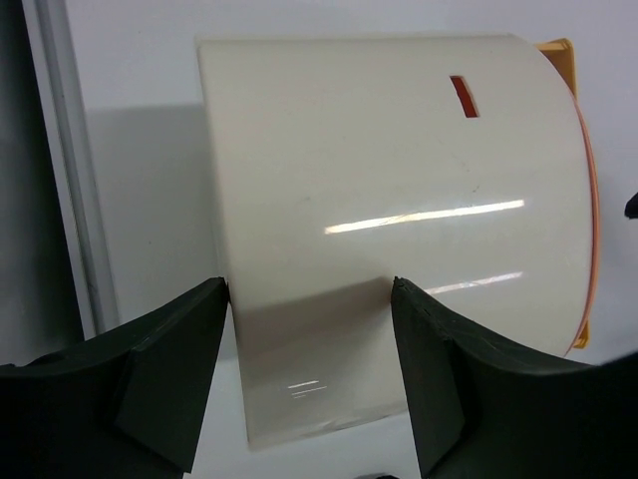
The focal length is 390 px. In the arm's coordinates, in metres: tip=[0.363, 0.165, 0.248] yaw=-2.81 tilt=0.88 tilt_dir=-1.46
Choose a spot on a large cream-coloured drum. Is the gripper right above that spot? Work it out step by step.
Large cream-coloured drum: pixel (426, 160)
Spot straight below the gripper: (305, 288)
Offset right in the picture: about 0.048 m
Offset up in the picture: about 0.049 m
Picture right, in the arm's axes = (cos(yaw), sin(yaw)) = (cos(-2.81), sin(-2.81)) = (-0.946, -0.326)
Picture up, in the arm's axes = (-sin(yaw), cos(yaw)) = (0.326, -0.946)
Move = offset right * picture right + offset up * picture up = 0.048 * (-0.946, -0.326) + 0.049 * (0.326, -0.946) = (-0.029, -0.062) m
New position = tip + move = (0.363, 0.165) + (-0.029, -0.062) = (0.334, 0.103) m
Length of the move = sqrt((-0.029)^2 + (-0.062)^2) = 0.068 m
Lined up (within 0.02 m)? 0.068 >= 0.02, so no
